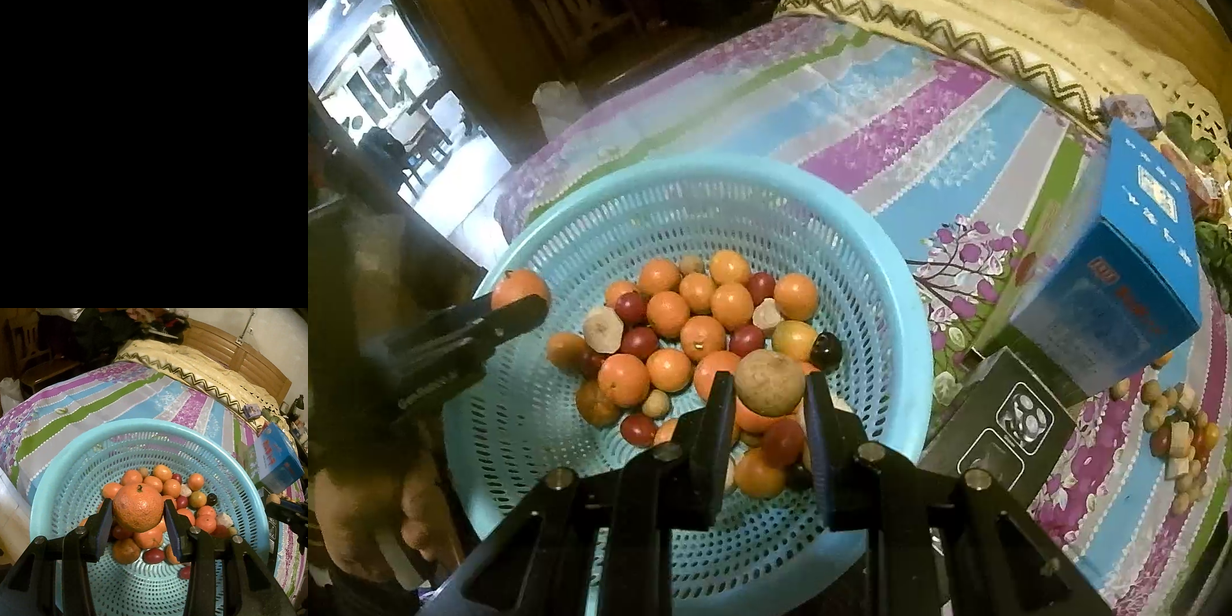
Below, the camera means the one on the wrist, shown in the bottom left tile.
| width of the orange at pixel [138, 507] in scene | 3.9 cm |
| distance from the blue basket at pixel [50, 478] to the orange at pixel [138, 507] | 11.1 cm |
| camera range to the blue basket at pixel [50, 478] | 14.5 cm |
